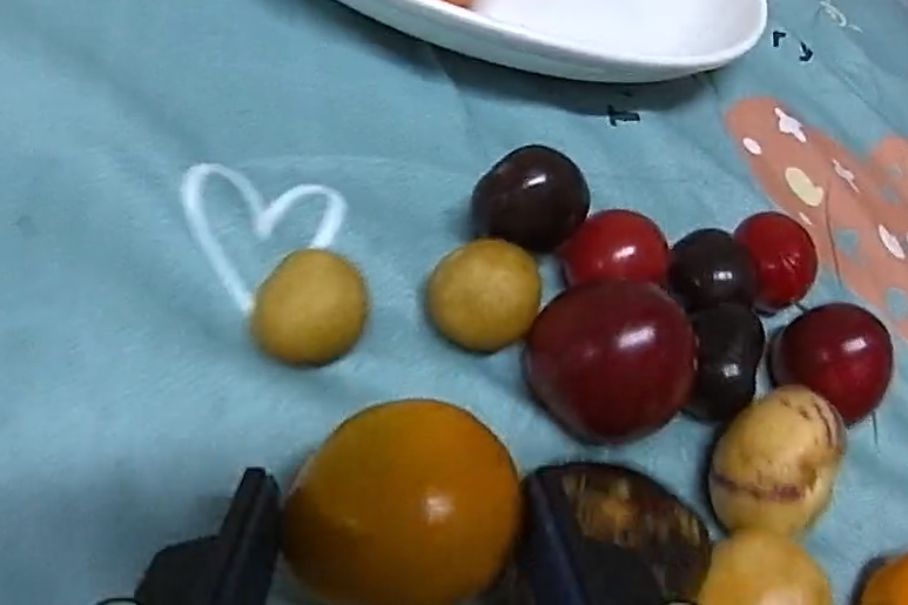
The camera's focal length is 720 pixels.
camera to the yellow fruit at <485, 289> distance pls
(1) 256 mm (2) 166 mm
(2)
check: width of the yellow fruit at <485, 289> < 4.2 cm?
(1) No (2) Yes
(2)
